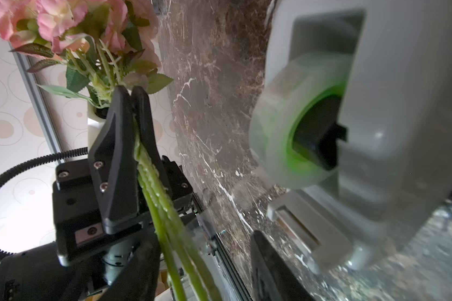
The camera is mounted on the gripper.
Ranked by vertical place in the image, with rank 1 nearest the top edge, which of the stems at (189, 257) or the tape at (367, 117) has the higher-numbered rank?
the stems

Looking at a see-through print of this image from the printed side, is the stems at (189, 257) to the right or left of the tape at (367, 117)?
left

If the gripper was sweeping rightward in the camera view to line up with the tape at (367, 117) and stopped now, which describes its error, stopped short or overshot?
stopped short

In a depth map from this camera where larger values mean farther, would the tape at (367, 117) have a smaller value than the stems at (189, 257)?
yes

